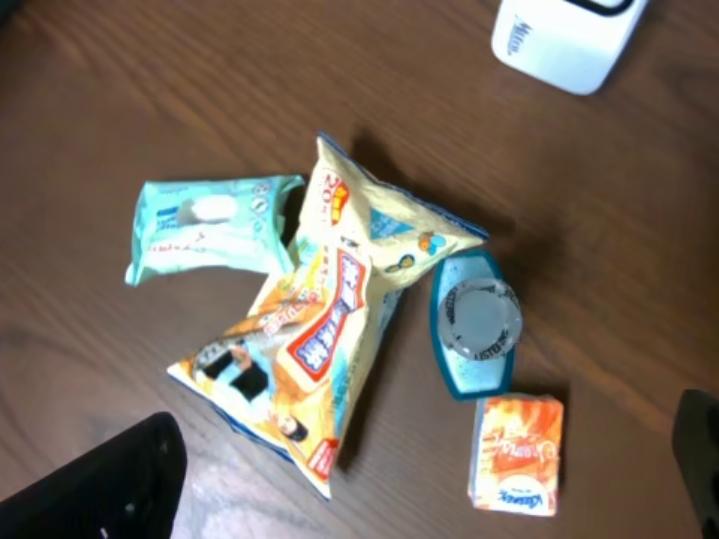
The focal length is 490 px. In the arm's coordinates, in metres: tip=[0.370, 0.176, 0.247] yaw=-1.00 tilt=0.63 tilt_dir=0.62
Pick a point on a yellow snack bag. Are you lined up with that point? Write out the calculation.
Yellow snack bag: at (280, 372)
Going straight down, the gripper lands at: (429, 389)
Gap right in the picture ≈ -0.091 m
Gap up in the picture ≈ 0.011 m
Picture right, in the arm's axes = (cos(yaw), sin(yaw)) = (cos(-1.00), sin(-1.00)) = (0.540, -0.841)
Picture up, in the arm's axes = (-sin(yaw), cos(yaw)) = (0.841, 0.540)
Move = gap right · picture right + gap up · picture up = -0.091 · (0.540, -0.841) + 0.011 · (0.841, 0.540) = (-0.040, 0.082) m
Target = tip + move = (0.370, 0.176) + (-0.040, 0.082) = (0.330, 0.258) m
Length of the move = √((-0.040)² + 0.082²) = 0.091 m
Lined up (within 0.02 m)? 0.091 ≥ 0.02, so no
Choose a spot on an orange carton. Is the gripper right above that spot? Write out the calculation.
Orange carton: at (517, 433)
Going straight down, the gripper lands at: (429, 389)
Gap right in the picture ≈ 0.056 m
Gap up in the picture ≈ -0.025 m
Picture right, in the arm's axes = (cos(yaw), sin(yaw)) = (cos(-1.00), sin(-1.00)) = (0.540, -0.841)
Picture up, in the arm's axes = (-sin(yaw), cos(yaw)) = (0.841, 0.540)
Move = gap right · picture right + gap up · picture up = 0.056 · (0.540, -0.841) + (-0.025) · (0.841, 0.540) = (0.009, -0.061) m
Target = tip + move = (0.370, 0.176) + (0.009, -0.061) = (0.379, 0.115) m
Length of the move = √(0.009² + (-0.061)²) = 0.062 m
Lined up (within 0.02 m)? 0.062 ≥ 0.02, so no
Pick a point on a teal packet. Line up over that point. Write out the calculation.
Teal packet: at (207, 223)
Going straight down, the gripper lands at: (429, 389)
Gap right in the picture ≈ -0.154 m
Gap up in the picture ≈ 0.111 m
Picture right, in the arm's axes = (cos(yaw), sin(yaw)) = (cos(-1.00), sin(-1.00)) = (0.540, -0.841)
Picture up, in the arm's axes = (-sin(yaw), cos(yaw)) = (0.841, 0.540)
Move = gap right · picture right + gap up · picture up = -0.154 · (0.540, -0.841) + 0.111 · (0.841, 0.540) = (0.010, 0.189) m
Target = tip + move = (0.370, 0.176) + (0.010, 0.189) = (0.380, 0.365) m
Length of the move = √(0.010² + 0.189²) = 0.189 m
Lined up before moving (within 0.02 m)? 0.189 ≥ 0.02, so no
